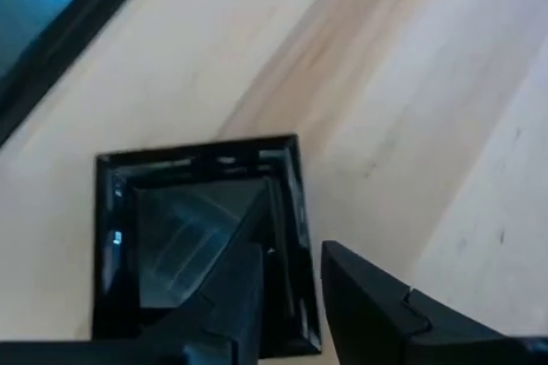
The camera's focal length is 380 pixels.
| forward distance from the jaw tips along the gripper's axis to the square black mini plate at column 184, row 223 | 0.4 in |
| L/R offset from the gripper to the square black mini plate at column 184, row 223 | 1.4 in left |
